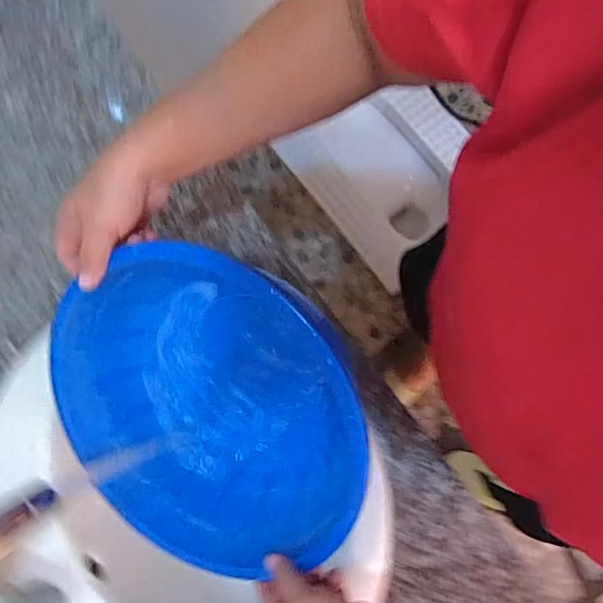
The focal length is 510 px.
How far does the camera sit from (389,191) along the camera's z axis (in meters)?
1.369

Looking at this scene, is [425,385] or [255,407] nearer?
[255,407]

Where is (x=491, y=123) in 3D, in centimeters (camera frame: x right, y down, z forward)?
(10.1, -9.5, 27.1)

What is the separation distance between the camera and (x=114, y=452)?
521mm

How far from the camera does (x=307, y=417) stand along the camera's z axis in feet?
1.669

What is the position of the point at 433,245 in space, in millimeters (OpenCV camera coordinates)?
(221, -93, 857)

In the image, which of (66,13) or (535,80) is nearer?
(535,80)

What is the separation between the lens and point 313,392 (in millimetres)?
500

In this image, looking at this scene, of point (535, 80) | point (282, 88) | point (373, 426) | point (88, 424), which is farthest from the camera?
point (373, 426)

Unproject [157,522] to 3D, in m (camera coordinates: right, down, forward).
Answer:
(-0.141, 0.217, 0.501)

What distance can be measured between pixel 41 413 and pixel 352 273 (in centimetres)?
75.9

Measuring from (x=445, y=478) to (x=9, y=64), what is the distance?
2.481 feet

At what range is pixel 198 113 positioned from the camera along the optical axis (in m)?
0.386

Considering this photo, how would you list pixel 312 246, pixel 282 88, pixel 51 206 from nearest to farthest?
pixel 282 88
pixel 51 206
pixel 312 246

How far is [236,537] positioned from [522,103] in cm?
44.3

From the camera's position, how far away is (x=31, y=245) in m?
0.636

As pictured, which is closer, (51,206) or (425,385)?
(51,206)

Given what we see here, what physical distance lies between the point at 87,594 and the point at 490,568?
1.390 feet

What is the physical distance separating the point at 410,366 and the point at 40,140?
2.945ft

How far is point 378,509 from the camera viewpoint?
0.554 meters

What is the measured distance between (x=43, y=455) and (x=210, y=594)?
0.243 m

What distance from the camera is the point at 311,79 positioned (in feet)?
1.273

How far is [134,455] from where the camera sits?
0.528 metres
